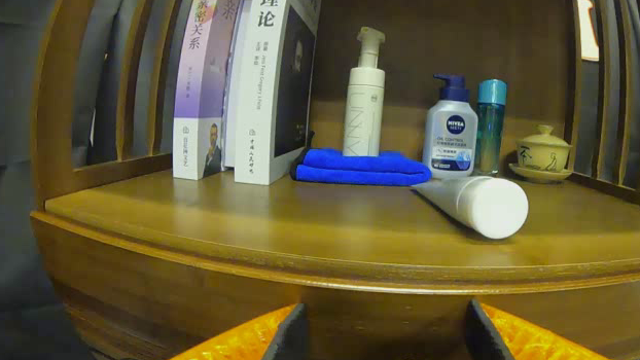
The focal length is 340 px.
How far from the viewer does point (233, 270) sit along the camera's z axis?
152 millimetres

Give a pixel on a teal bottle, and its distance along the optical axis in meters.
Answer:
[490,122], 0.354 meters

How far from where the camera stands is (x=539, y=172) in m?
0.349

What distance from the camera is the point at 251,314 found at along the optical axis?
0.152 m

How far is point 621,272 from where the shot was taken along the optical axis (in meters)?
0.122

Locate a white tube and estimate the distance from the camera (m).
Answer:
[476, 203], 0.170 m

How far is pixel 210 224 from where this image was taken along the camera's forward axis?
0.624 feet

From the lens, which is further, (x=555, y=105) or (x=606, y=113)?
(x=555, y=105)

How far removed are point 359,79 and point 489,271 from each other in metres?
0.297

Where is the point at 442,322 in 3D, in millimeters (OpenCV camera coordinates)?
(53, 76, 135)

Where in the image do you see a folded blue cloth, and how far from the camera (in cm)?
[360, 167], 32.3 cm

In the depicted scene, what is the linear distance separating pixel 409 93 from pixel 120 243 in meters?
0.416

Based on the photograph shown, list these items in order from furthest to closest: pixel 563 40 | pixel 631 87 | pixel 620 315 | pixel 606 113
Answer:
pixel 563 40 > pixel 606 113 > pixel 631 87 > pixel 620 315

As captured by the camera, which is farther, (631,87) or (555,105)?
(555,105)

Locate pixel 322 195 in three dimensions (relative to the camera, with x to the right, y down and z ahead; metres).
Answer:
(0.002, 0.015, 0.273)

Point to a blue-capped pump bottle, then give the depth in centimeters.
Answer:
[450,133], 35.4 centimeters

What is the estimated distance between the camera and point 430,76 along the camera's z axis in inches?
17.44

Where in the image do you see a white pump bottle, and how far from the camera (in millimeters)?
(364, 97), 370 millimeters

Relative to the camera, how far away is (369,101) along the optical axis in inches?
14.63

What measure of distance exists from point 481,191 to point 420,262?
0.060 metres

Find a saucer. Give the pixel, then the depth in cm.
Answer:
[540,176], 35.2 cm

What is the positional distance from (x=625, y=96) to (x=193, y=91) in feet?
1.551

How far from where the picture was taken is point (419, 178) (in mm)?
319
